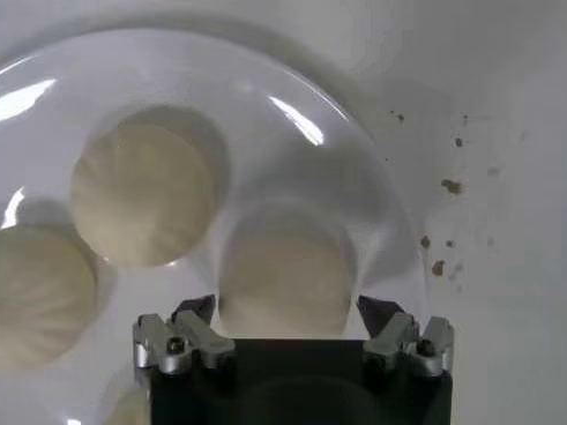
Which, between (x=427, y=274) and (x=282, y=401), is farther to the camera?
(x=427, y=274)

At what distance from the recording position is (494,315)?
27.2 centimetres

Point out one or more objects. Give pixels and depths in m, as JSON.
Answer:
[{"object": "plate", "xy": [364, 162], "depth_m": 0.227}]

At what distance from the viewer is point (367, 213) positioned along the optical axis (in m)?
0.237

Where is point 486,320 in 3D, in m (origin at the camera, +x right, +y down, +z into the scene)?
(0.144, 0.076, 0.271)

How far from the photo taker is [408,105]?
254 millimetres

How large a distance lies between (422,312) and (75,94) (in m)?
0.245

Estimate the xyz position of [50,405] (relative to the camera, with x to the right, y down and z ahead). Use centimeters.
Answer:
(-14.7, 12.1, 23.0)

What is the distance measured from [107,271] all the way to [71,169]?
66mm

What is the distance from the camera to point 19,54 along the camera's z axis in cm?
21.9

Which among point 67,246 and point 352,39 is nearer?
point 67,246

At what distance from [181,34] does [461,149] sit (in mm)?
193

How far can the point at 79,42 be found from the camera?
0.198 metres

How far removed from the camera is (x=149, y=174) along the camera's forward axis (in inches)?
7.71

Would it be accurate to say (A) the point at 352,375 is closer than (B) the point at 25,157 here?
Yes

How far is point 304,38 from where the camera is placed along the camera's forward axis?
24.2cm

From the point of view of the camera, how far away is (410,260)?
240 mm

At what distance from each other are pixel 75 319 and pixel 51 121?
0.366 ft
